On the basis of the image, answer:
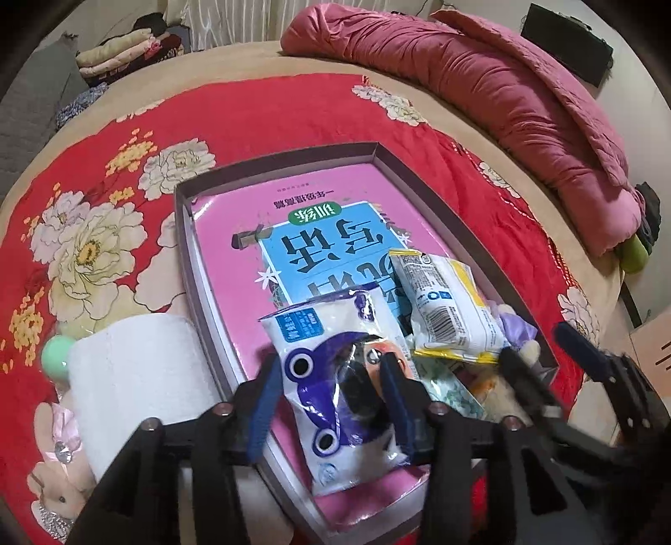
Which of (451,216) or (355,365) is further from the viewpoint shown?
(451,216)

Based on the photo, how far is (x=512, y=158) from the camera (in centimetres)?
41.5

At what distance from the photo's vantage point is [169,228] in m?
0.205

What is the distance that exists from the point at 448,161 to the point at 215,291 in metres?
0.352

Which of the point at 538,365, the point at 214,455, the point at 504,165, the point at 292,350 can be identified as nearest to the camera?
the point at 214,455

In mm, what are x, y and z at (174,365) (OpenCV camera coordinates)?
(-69, 32, 94)

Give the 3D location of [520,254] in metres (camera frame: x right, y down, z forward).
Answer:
(0.223, -0.046, 0.245)

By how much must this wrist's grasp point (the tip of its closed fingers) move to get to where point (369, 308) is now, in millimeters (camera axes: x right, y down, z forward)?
(21, -26, 18)

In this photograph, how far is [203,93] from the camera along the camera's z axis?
0.348 m

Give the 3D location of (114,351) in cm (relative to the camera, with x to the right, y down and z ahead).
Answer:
(-9.6, 2.6, 8.0)

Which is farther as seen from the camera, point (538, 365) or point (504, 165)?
point (504, 165)

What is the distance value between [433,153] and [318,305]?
0.323 meters

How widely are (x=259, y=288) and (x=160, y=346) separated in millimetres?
96

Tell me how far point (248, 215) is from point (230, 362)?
0.128 meters

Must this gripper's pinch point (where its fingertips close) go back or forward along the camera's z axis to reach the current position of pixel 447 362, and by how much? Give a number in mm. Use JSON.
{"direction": "forward", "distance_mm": 19}

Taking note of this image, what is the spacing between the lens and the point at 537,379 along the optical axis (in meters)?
0.091

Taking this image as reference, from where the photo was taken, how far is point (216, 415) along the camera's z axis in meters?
0.072

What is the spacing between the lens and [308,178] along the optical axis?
24.6 centimetres

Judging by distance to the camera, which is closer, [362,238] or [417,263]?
[417,263]

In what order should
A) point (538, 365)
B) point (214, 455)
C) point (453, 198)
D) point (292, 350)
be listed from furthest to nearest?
point (453, 198), point (538, 365), point (292, 350), point (214, 455)

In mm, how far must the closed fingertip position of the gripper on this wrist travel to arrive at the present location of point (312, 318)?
24

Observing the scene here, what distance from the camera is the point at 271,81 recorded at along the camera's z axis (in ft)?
1.304

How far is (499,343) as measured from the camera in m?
0.132

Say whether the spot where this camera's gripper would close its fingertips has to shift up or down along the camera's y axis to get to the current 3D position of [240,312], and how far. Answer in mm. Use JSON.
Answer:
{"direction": "up", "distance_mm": 21}

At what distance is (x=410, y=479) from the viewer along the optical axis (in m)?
0.129

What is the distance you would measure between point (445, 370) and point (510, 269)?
0.164 m

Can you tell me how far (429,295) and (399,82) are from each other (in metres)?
0.761
